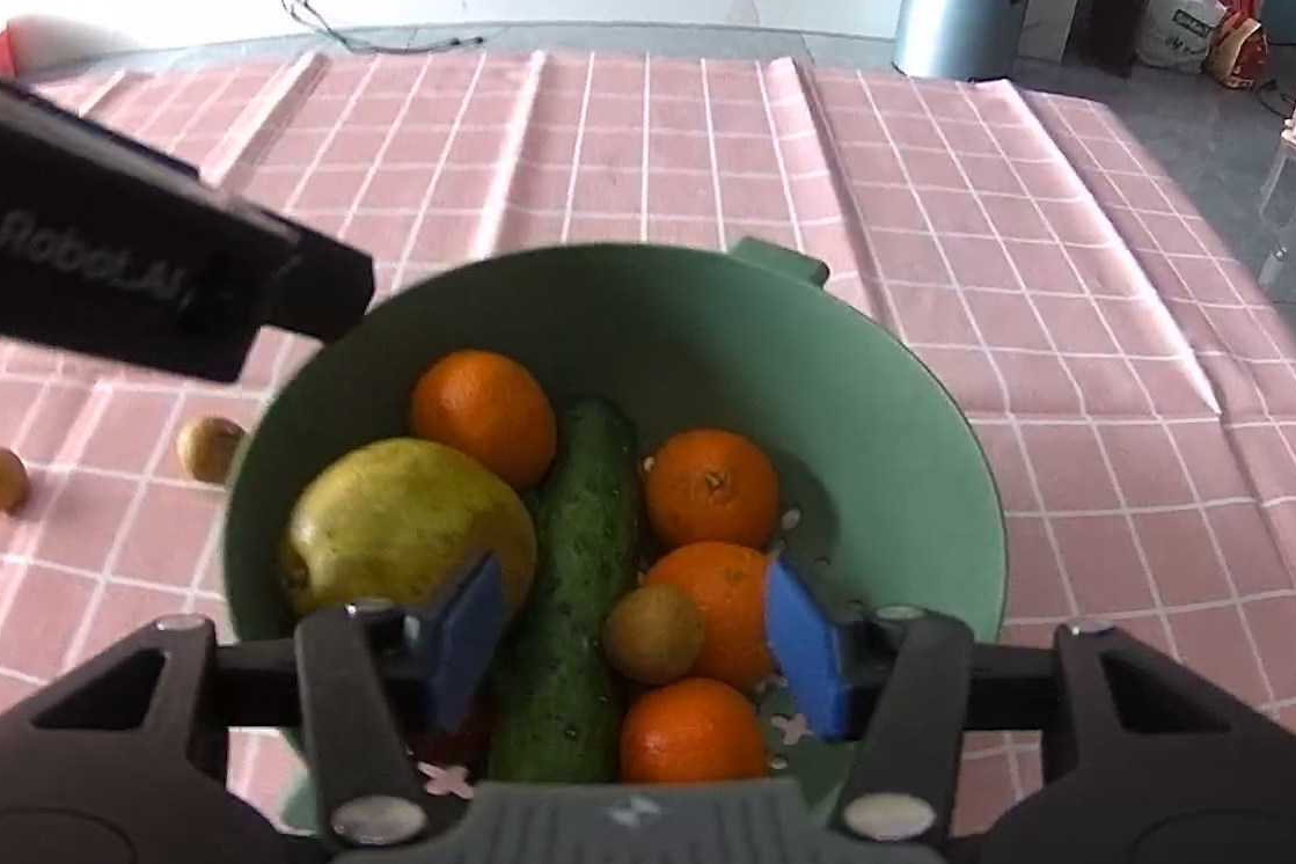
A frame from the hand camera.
Operator: Would nudging the small brown round fruit at (652, 631) rightward in the camera's view give it more room from the yellow fruit at (395, 515)?
A: no B: yes
Robot: B
Operator: Between the yellow fruit at (395, 515) and the small brown round fruit at (652, 631), which has the smaller pixel column number, counting from the image's left edge: the small brown round fruit at (652, 631) or the yellow fruit at (395, 515)?
A: the small brown round fruit B: the yellow fruit
Robot: B
